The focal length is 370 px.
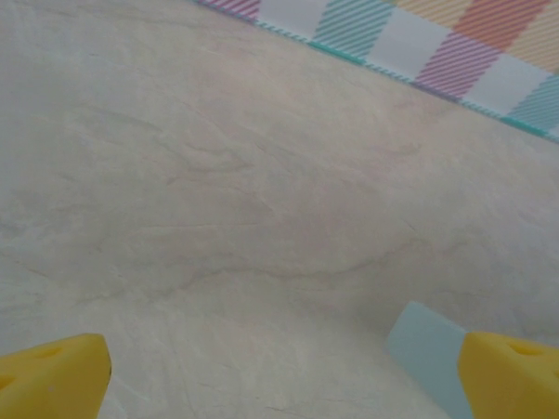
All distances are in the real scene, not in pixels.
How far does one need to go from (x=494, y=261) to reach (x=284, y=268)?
25.6cm

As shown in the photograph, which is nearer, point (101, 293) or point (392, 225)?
point (101, 293)

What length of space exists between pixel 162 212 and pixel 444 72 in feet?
1.571

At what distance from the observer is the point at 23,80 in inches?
13.69

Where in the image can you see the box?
(430, 353)

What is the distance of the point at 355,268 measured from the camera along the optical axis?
35.2 cm

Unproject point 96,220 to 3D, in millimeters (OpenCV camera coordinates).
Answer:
(-151, 9, 299)

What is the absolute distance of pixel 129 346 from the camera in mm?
260

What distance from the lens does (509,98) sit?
58.1 cm

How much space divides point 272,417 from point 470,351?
0.712ft

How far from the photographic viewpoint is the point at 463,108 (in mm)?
561

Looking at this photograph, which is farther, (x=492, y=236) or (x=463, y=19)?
(x=463, y=19)

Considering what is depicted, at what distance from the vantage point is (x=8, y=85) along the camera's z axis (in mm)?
340

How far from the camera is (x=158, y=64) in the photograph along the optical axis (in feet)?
1.352

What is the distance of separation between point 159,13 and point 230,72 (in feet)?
0.403

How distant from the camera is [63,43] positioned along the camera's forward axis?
0.387 metres

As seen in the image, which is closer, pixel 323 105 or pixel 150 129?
pixel 150 129

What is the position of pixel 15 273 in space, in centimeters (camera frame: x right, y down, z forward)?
(-19.2, 4.6, 26.2)
